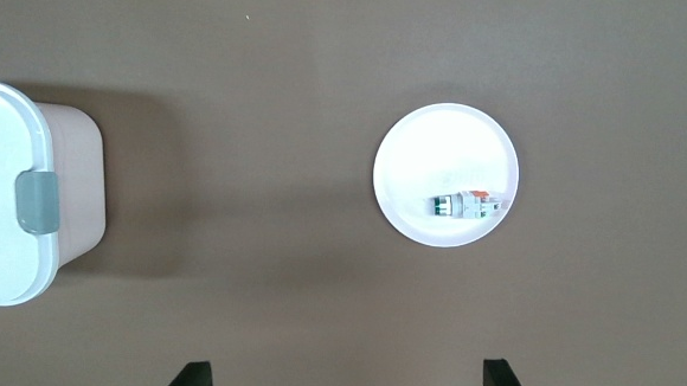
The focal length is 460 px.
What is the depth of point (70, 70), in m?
0.593
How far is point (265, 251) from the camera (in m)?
0.627
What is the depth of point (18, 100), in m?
0.455
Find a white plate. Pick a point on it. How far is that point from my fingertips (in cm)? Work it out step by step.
Where the fingertips would meet: pixel (348, 367), depth ≈ 16.4 cm
White plate: pixel (448, 148), depth ≈ 59.0 cm
Forward = object depth - fingertip depth = 59.0 - 16.4 = 42.6 cm
Right of the fingertips ≈ 10.1 cm
Down from the fingertips ≈ -12.7 cm
Straight-line distance = √(forward² + right² + down²) = √(42.6² + 10.1² + (-12.7)²) = 45.6 cm
